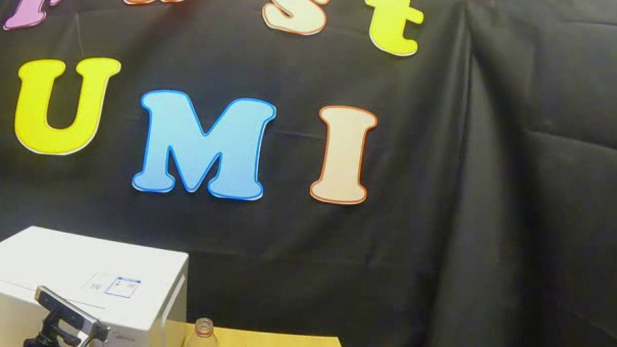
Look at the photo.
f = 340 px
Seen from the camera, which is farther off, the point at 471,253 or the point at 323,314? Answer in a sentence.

As for the point at 471,253 and the point at 323,314, the farther away is the point at 323,314.

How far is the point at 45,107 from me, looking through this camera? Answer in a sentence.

The camera depth at the point at 45,107 is 683 millimeters.

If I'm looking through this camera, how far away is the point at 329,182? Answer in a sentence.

From the lens, the point at 329,182 is about 870 millimeters away.

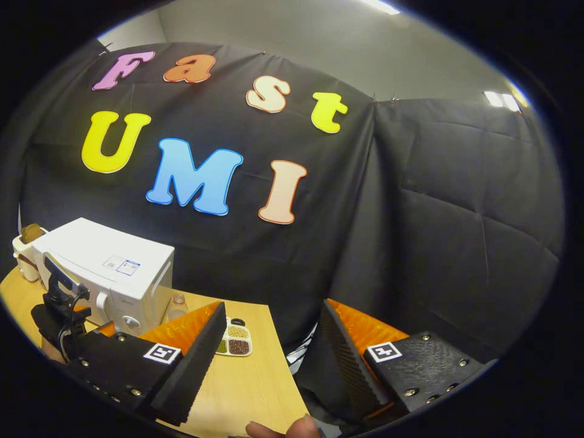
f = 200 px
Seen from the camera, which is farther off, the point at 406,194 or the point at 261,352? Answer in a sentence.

As for the point at 406,194 and the point at 261,352, the farther away is the point at 406,194.

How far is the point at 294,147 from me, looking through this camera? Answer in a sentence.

The camera depth at the point at 294,147 is 797 millimeters.

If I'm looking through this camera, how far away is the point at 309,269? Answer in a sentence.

From the lens, the point at 309,269 is about 900 millimeters away.

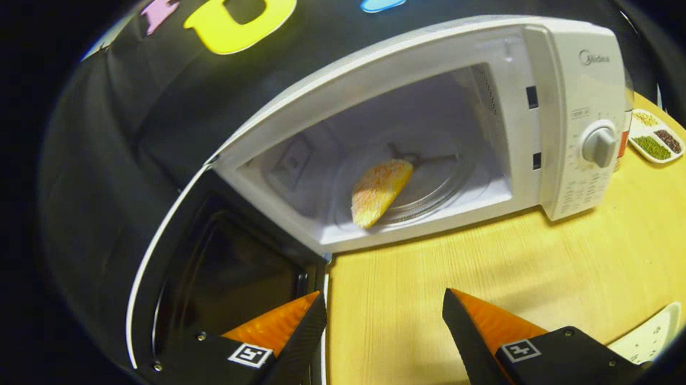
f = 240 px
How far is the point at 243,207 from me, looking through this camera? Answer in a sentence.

The camera depth at the point at 243,207 is 238 millimeters.

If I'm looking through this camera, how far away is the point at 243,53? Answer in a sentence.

From the lens, the point at 243,53 is about 484 millimeters away.

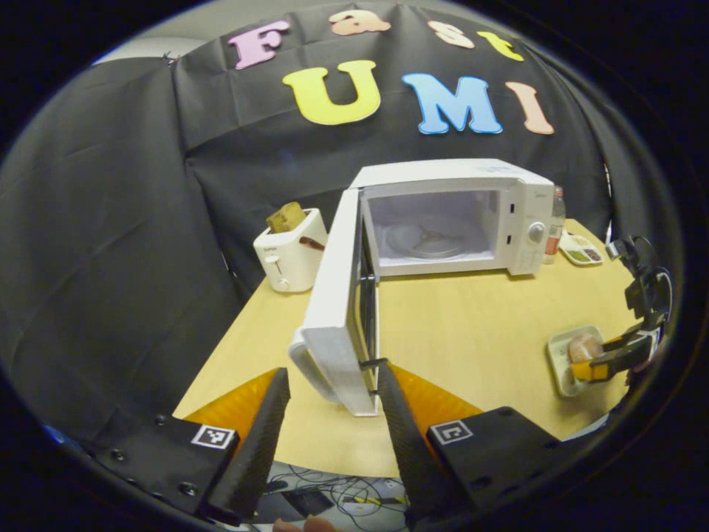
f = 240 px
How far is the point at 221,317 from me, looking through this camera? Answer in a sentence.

The camera depth at the point at 221,317 is 868 millimeters.

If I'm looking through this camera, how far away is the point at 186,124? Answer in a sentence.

From the lens, the point at 186,124 is about 614 millimeters away.

